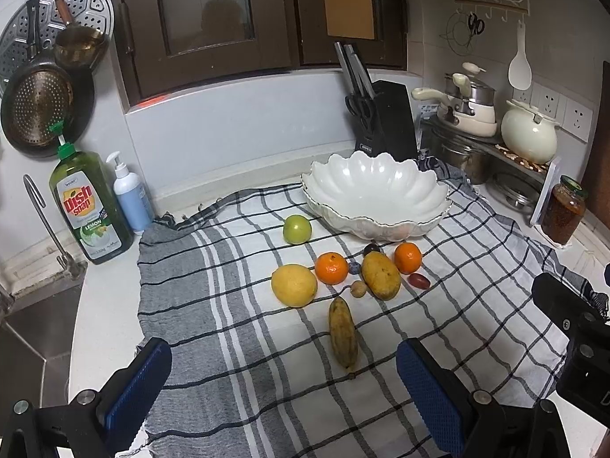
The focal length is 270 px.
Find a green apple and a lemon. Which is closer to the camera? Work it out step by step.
Green apple: pixel (297, 228), depth ≈ 43.4 cm
Lemon: pixel (294, 285), depth ≈ 33.6 cm
Compare the depths: 33.6 < 43.4
Closer: lemon
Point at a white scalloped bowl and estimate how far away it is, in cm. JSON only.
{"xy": [376, 191], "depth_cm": 55.5}
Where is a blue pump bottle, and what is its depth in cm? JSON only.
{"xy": [133, 196], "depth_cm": 46.9}
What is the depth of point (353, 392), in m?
0.270
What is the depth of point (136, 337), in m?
0.347
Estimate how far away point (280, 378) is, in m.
0.292
